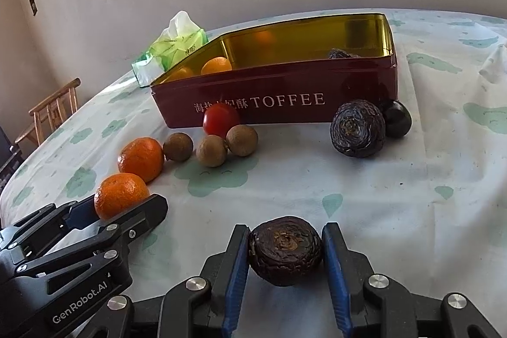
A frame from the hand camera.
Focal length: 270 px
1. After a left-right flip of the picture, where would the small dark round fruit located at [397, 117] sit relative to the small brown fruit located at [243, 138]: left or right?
left
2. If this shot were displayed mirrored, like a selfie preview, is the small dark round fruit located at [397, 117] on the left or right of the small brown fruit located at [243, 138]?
left
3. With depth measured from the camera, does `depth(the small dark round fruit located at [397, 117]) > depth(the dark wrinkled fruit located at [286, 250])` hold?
yes
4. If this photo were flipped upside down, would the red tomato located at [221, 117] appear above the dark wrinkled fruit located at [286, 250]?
no
